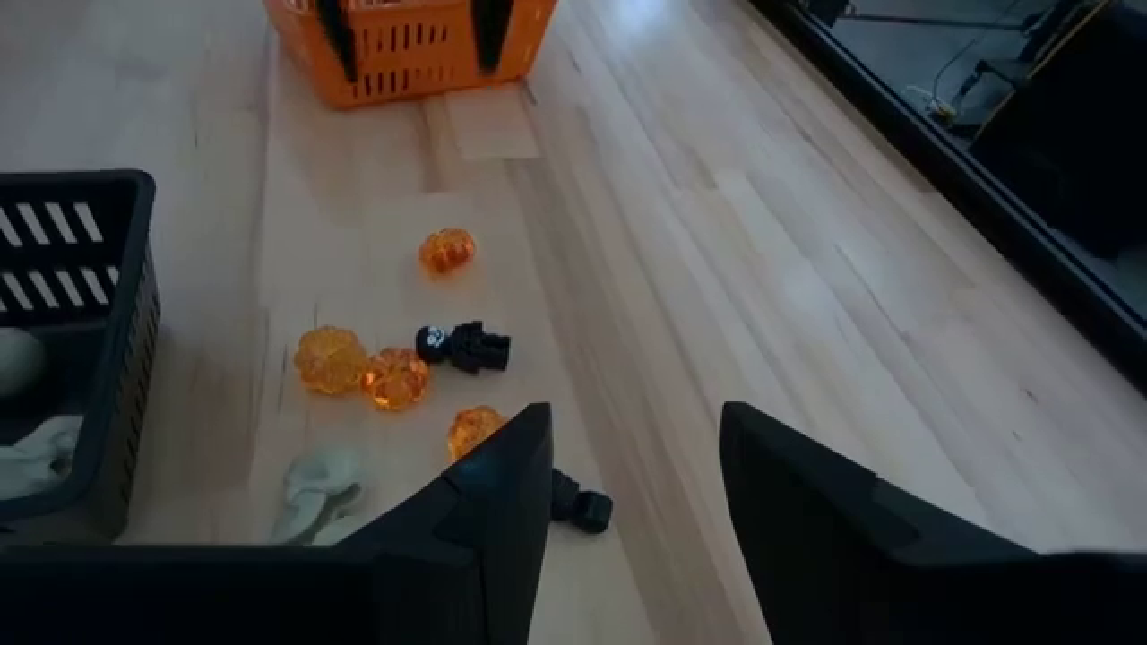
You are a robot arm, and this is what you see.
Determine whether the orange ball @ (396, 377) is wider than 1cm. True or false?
true
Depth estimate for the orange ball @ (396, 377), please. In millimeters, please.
203mm
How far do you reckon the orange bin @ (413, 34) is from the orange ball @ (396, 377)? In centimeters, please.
19.2cm
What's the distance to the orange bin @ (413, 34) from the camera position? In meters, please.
0.297m
